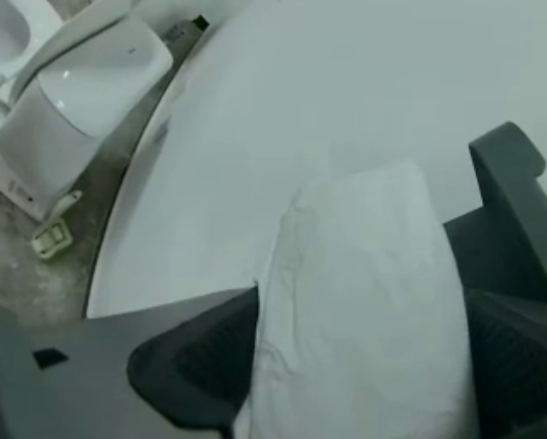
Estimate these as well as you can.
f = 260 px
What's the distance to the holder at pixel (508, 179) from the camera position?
2.6 inches
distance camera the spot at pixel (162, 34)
42.6 inches
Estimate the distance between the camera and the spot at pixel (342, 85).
12.1 inches
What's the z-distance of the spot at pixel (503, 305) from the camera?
2.1 inches
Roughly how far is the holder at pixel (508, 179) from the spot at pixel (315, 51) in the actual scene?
17.5 inches
